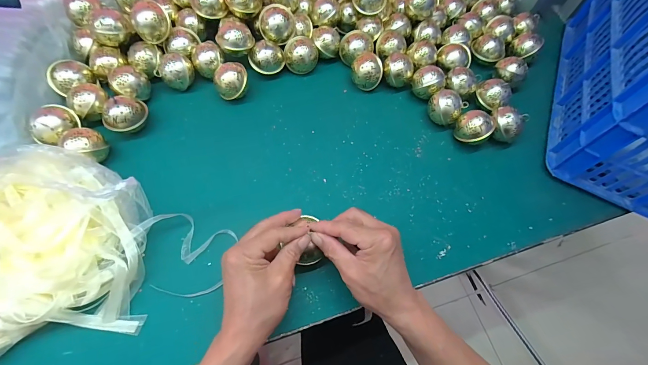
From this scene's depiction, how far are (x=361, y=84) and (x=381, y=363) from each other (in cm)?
48.4

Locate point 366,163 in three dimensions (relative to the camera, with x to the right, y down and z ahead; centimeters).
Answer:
(6.8, -3.1, 50.7)

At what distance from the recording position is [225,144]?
1.676 feet

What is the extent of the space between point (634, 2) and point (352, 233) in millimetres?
706

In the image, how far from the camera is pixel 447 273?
42.7 centimetres

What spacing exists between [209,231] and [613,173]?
0.655m

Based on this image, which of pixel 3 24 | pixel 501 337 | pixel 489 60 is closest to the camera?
pixel 3 24

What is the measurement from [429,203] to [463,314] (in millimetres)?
913

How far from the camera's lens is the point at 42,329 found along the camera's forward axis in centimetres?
35.5

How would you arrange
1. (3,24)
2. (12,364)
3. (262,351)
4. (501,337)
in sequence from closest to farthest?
(12,364) < (3,24) < (262,351) < (501,337)

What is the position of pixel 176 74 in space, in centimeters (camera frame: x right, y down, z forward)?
(-24.9, -18.2, 52.9)

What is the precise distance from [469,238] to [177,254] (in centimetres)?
40.5

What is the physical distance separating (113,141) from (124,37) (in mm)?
198

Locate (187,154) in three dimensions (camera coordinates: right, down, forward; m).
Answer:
(-0.216, -0.045, 0.496)

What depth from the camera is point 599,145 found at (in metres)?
0.461

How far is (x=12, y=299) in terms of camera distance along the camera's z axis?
332 millimetres

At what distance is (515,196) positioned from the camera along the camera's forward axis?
1.620 ft

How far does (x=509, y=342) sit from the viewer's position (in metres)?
1.159

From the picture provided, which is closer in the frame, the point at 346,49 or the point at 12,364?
the point at 12,364

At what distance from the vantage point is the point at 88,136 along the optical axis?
0.443m

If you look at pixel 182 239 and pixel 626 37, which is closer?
pixel 182 239

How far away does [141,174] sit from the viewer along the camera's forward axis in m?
0.461
